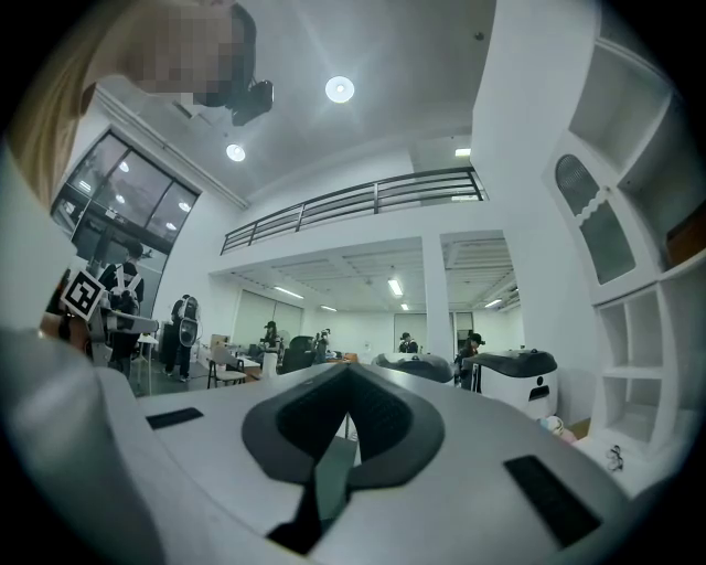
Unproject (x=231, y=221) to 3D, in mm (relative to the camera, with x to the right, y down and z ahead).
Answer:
(-4148, -2077, 4958)

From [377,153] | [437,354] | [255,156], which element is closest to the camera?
[437,354]

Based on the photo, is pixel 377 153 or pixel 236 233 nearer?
pixel 377 153

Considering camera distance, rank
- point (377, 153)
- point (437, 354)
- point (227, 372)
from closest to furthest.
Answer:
point (437, 354) → point (227, 372) → point (377, 153)

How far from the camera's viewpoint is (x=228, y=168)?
3907 millimetres

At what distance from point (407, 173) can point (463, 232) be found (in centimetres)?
179.2

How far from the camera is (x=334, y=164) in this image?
3644 mm

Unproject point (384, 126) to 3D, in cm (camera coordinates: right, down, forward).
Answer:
(74.7, -333.4, 281.7)

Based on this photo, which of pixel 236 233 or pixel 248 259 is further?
pixel 236 233

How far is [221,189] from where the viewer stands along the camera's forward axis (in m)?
4.384

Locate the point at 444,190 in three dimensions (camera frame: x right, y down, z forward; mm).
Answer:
(1459, -1401, 2212)

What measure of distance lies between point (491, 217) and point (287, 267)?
13.408 ft

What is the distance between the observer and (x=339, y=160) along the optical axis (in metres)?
3.560

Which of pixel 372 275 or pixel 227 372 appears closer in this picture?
pixel 227 372

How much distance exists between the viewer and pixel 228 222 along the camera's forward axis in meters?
4.873

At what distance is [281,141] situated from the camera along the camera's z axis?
132.22 inches

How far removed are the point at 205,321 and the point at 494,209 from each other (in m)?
6.846

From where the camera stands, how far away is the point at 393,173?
9.404ft

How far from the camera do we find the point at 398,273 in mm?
3653

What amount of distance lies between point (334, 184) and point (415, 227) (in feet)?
7.714

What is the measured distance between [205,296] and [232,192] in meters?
3.535

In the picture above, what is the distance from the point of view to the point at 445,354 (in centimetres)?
148.5

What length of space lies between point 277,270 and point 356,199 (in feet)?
9.058
